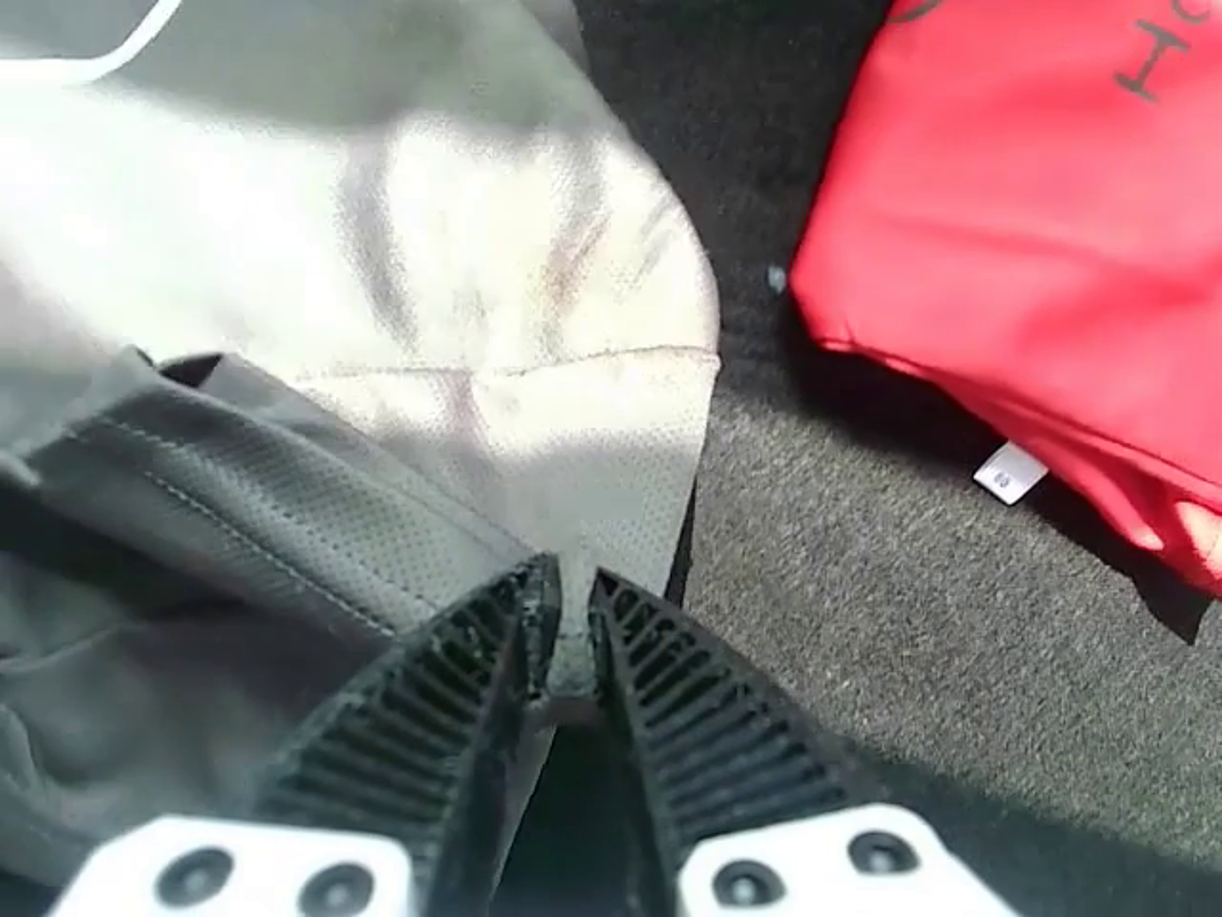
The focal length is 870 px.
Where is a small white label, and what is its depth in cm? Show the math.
Position in the image: (1007, 472)
Edge pixels: (991, 455), (1028, 492)
Size in the image = √((1028 − 991)² + (492 − 455)²) = 52 px
Actual size ≈ 1.5 cm
Depth = focal length × actual size / size in the image = 870 × 1.5 / 52 = 25.1 cm
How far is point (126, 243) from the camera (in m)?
0.20
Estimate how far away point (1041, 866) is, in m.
0.25
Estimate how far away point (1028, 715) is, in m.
0.25
